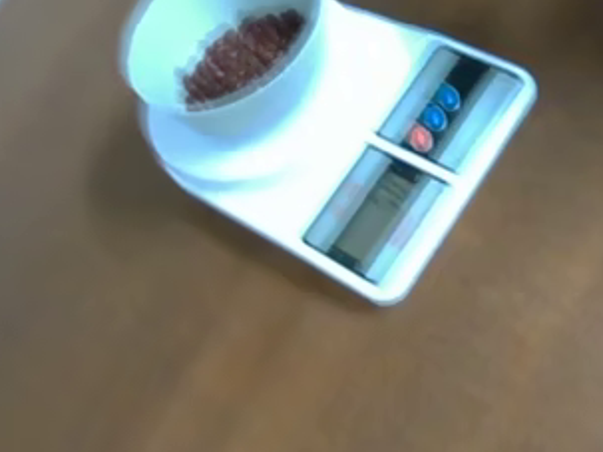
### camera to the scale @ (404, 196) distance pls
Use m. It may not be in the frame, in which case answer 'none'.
Around 0.347 meters

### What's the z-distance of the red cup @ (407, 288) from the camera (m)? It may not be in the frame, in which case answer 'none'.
none

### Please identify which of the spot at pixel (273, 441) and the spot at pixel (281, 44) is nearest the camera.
The spot at pixel (273, 441)

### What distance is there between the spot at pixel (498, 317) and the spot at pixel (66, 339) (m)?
Around 0.264 meters

